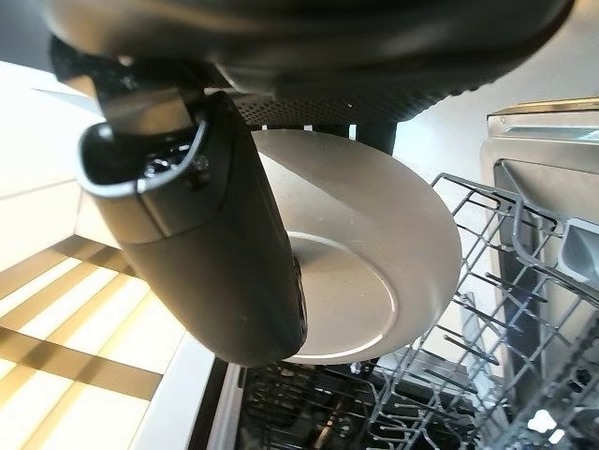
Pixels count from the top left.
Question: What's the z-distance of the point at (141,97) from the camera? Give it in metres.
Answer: 0.048 m, roughly.

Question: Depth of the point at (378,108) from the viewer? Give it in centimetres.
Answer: Around 8.1 cm.

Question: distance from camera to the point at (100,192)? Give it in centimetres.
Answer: 5.0 cm.

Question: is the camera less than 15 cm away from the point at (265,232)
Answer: yes

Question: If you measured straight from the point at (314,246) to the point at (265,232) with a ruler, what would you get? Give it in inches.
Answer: Best guess: 1.7 in.

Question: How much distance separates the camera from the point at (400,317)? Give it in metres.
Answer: Looks like 0.132 m.

